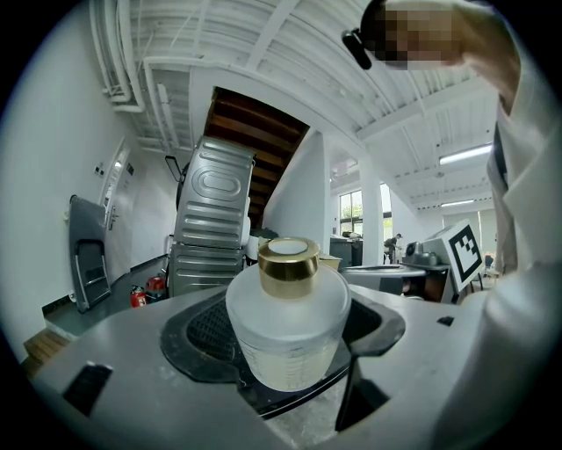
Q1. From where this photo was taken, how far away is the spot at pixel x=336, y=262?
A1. about 101.9 cm

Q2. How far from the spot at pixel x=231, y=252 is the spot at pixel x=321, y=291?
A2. about 93.3 cm

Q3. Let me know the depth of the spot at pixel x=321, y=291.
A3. about 7.3 cm

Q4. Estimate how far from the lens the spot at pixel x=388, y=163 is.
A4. about 212.3 cm

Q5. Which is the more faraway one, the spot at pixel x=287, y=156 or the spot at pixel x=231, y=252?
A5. the spot at pixel x=287, y=156

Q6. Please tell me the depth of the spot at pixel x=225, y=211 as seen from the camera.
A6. about 89.9 cm

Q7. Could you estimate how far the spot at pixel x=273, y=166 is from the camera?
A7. about 195.5 cm

